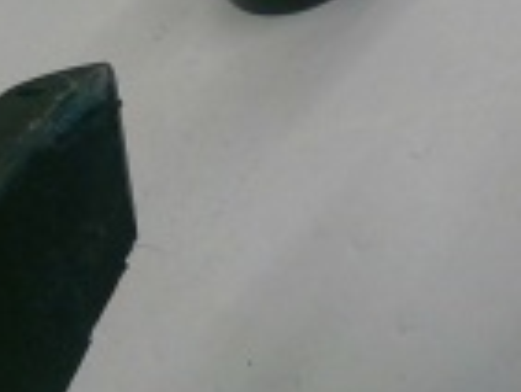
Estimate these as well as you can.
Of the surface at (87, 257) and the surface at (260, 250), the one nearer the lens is the surface at (87, 257).
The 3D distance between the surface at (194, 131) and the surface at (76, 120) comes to 111 mm.
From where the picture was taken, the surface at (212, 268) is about 177 mm away.
